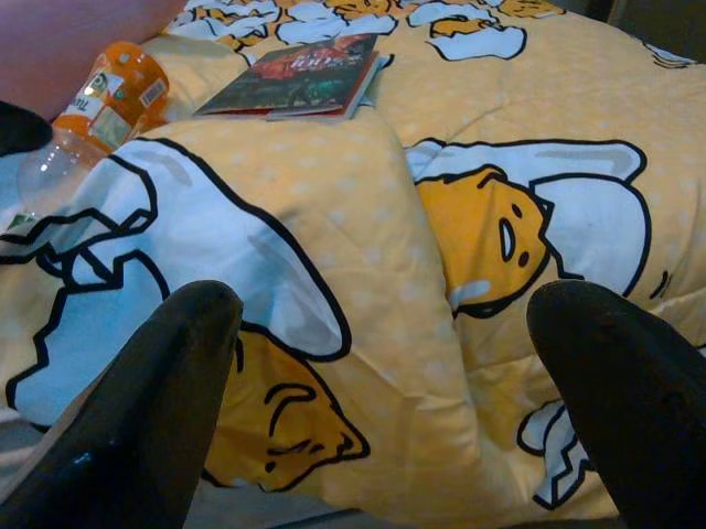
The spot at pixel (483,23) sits 62.0 cm from the camera.
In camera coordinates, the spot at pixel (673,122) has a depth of 40.5 cm.
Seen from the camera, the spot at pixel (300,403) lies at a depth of 30.5 cm.
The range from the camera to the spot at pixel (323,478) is 33.9 cm.
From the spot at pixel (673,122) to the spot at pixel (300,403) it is 41.1 cm.
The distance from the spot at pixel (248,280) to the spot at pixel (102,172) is 15.1 cm.
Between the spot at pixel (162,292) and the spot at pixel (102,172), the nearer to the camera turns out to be the spot at pixel (162,292).
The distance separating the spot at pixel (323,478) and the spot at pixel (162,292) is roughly 18.5 cm.
